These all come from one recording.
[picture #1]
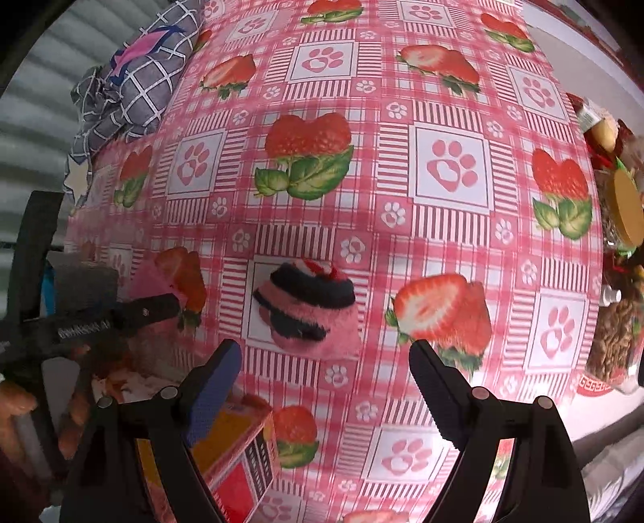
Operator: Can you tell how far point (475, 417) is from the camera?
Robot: 62 millimetres
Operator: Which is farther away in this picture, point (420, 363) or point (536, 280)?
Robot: point (536, 280)
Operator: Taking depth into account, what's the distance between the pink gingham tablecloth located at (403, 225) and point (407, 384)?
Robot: 120 millimetres
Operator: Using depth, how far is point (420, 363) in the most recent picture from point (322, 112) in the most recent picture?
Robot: 207 millimetres
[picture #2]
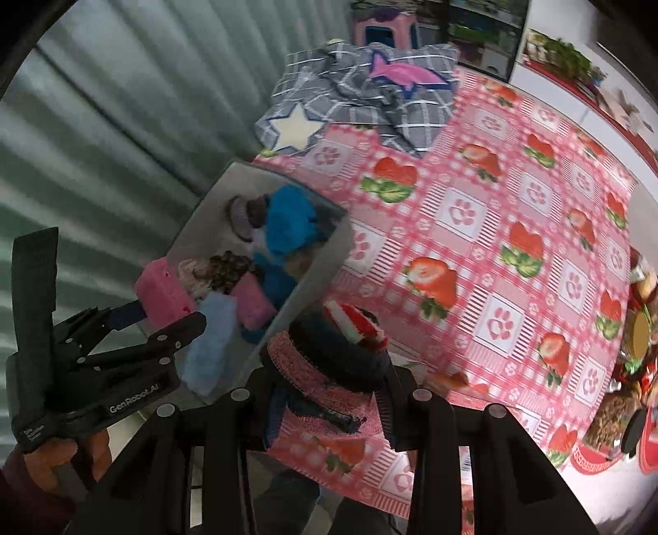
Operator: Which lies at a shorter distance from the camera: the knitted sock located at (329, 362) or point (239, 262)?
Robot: the knitted sock located at (329, 362)
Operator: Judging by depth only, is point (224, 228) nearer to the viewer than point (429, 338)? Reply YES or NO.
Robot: NO
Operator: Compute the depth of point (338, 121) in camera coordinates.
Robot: 393 millimetres
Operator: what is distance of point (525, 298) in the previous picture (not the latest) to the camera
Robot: 151 millimetres
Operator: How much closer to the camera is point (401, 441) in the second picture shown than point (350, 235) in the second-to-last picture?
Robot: 112 millimetres
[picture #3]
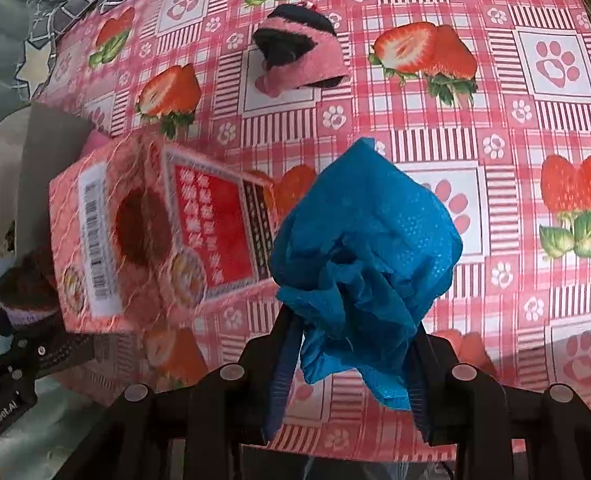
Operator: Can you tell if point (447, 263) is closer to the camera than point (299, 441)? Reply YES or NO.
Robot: YES
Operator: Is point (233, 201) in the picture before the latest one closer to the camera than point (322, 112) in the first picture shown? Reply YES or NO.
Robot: NO
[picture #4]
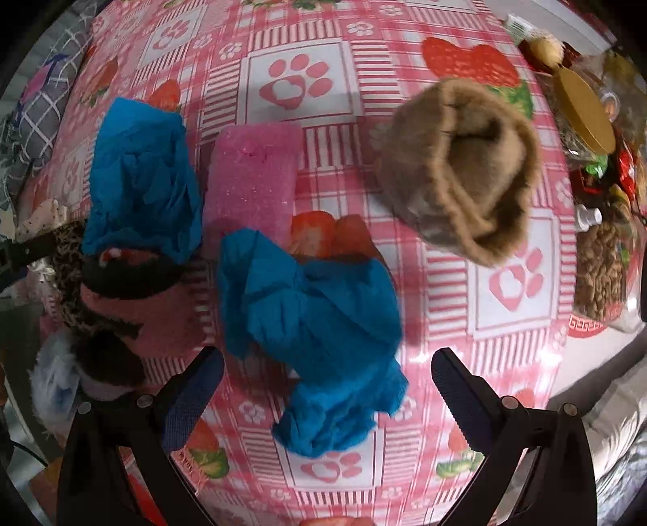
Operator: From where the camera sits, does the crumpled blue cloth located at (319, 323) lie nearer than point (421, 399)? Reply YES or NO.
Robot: YES
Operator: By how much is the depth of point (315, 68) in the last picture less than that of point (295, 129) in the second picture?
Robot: 291 millimetres
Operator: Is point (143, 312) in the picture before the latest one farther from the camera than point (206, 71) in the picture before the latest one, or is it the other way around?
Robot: point (206, 71) in the picture before the latest one
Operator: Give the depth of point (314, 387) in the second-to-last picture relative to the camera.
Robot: 241 millimetres
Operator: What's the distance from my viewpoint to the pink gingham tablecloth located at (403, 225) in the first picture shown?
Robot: 173 millimetres
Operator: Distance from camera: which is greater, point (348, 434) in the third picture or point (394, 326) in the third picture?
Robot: point (348, 434) in the third picture
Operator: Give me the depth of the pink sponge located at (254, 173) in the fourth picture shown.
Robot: 103 millimetres
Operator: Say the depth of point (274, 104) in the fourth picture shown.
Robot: 118 millimetres
